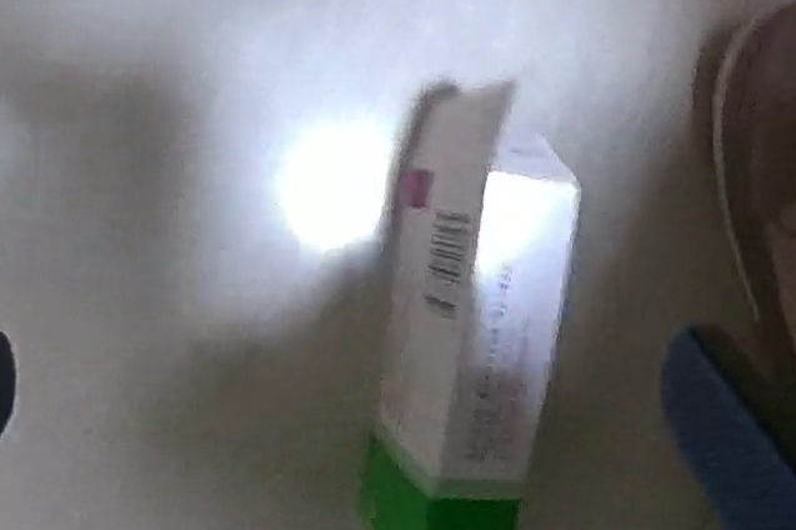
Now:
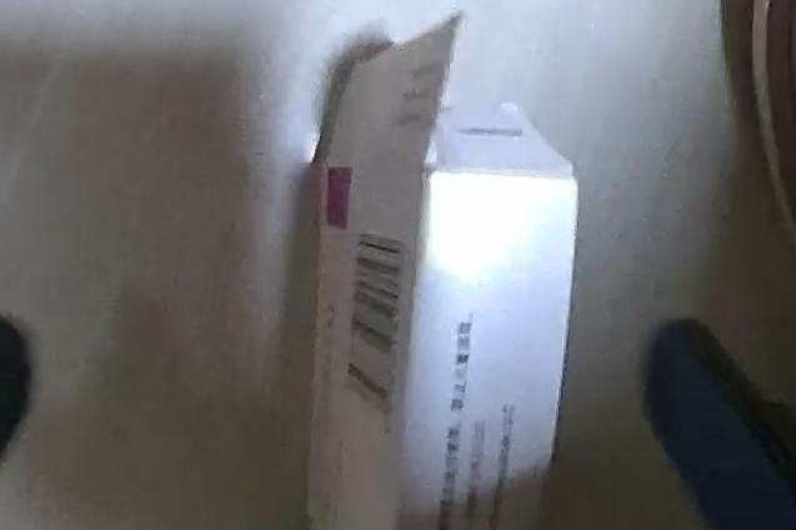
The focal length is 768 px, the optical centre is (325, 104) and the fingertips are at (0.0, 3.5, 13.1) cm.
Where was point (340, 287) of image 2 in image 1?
[419, 246]
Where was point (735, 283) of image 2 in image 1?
[685, 274]
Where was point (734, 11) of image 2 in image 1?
[703, 83]
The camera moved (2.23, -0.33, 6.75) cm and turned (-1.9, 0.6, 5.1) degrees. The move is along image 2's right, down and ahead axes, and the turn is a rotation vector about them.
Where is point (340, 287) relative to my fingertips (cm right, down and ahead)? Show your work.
Match in image 1: (419, 246)
Lens distortion: small
Without the rotation = (419, 246) rotated by (1.9, -0.6, -5.1) degrees = (421, 211)
Shift in x = 421 - 340 = 81 px
Pixels from centre = 421 - 325 = 96 px
Depth = (focal length * move right - pixels from centre * move ahead) / shift = (768 * 2.23 - 96 * 6.75) / 81 = (1712.64 - 648) / 81 = 1064.64 / 81 = 13.1 cm
Right of the camera = (x - centre x) * depth / focal length = (340 - 325) * 13.1 / 768 = 0.3 cm
Down from the camera = (y - centre y) * depth / focal length = (287 - 104) * 13.1 / 768 = 3.1 cm
Offset = (right, down, depth) - fingertips = (0.3, 3.1, 13.1) - (0.0, 3.5, 13.1) = (0.3, -0.4, 0.0) cm
Would the fingertips close on that exact spot? yes
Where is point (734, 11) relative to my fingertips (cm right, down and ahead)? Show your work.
Match in image 1: (703, 83)
Lens distortion: large, but it has little effect on this depth
Without the rotation = (703, 83) rotated by (1.9, -0.6, -5.1) degrees = (689, 25)
Shift in x = 689 - 734 = -45 px
Pixels from centre = 689 - 325 = 364 px
Depth = (focal length * move right - pixels from centre * move ahead) / shift = (768 * 2.23 - 364 * 6.75) / (-45) = (1712.64 - 2457) / (-45) = -744.36 / (-45) = 16.5 cm
Right of the camera ≈ 9.9 cm
Down from the camera ≈ -2.2 cm
Offset = (right, down, depth) - fingertips = (9.9, -2.2, 16.5) - (0.0, 3.5, 13.1) = (9.9, -5.7, 3.4) cm
Would the fingertips close on that exact spot? no
